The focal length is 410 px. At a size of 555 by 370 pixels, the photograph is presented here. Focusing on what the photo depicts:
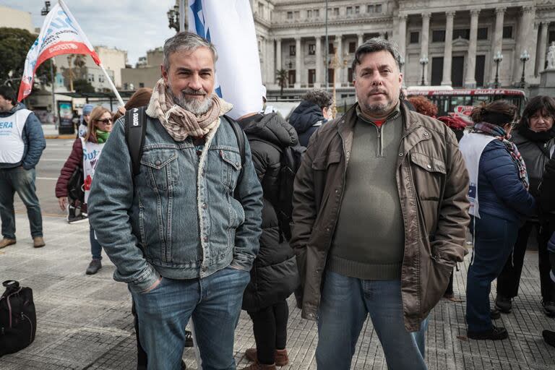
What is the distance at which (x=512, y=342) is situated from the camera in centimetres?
338

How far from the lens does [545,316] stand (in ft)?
12.5

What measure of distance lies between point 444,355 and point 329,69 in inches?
2778

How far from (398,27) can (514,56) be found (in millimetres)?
16844

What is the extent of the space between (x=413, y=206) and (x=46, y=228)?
21.8 ft

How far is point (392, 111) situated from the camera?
220 cm

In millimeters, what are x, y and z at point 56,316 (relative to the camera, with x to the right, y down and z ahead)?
(-2065, 1234, 3869)

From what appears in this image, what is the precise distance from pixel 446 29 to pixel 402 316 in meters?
69.3

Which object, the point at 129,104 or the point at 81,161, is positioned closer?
the point at 129,104

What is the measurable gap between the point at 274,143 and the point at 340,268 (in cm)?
89

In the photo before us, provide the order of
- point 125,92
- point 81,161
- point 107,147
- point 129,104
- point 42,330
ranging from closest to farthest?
point 107,147
point 129,104
point 42,330
point 81,161
point 125,92

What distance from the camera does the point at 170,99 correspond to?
2006 mm

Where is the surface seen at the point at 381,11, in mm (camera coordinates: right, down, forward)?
(17357, -28888, 68750)

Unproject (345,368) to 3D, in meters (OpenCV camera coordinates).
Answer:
(0.37, 1.00, 2.27)

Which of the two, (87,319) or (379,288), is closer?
(379,288)

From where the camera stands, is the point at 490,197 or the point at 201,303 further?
the point at 490,197

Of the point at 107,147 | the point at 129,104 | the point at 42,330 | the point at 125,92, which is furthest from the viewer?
the point at 125,92

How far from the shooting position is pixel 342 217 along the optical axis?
7.07 feet

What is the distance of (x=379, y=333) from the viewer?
2242 mm

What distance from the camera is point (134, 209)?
1953mm

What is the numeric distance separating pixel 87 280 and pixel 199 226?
3.41 meters

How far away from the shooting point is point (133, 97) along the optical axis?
296 centimetres

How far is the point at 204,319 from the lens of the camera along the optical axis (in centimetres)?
214
